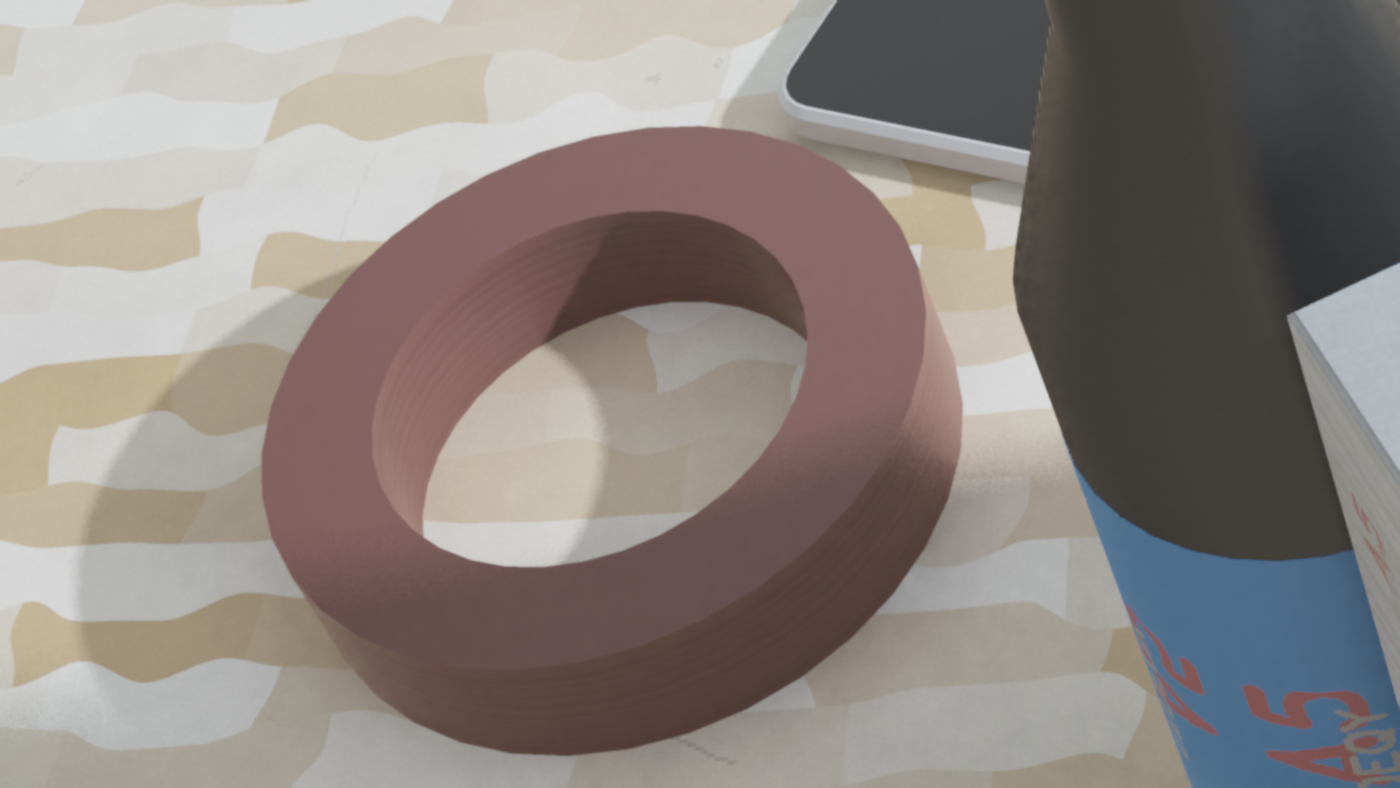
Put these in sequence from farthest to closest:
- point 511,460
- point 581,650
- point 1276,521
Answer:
1. point 511,460
2. point 581,650
3. point 1276,521

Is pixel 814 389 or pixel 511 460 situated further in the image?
pixel 511 460

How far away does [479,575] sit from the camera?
0.576 metres

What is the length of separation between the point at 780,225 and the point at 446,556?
8.1cm

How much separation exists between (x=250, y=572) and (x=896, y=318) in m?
0.125

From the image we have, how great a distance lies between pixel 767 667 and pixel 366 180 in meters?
0.159

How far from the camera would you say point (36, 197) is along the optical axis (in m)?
0.710

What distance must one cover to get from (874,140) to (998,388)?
0.062m

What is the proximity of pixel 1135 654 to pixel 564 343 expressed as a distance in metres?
0.132

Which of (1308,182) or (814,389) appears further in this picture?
(814,389)

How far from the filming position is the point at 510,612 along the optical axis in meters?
0.569

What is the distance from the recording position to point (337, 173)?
2.252ft

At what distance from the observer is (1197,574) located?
42.2 cm

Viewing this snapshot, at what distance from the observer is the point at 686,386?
2.042 ft

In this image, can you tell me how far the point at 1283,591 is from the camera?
0.419 meters

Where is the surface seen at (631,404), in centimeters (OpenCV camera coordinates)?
(-1.2, 0.2, 62.4)

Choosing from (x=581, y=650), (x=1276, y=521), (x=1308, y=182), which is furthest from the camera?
(x=581, y=650)

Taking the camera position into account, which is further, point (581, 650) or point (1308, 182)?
point (581, 650)

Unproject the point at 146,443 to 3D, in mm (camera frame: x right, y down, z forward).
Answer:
(-100, 9, 655)

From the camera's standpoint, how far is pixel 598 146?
2.075 feet

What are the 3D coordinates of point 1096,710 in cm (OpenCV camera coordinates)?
(6.1, 4.8, 55.2)

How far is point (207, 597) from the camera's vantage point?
625mm

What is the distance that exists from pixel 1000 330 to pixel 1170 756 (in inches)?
3.74
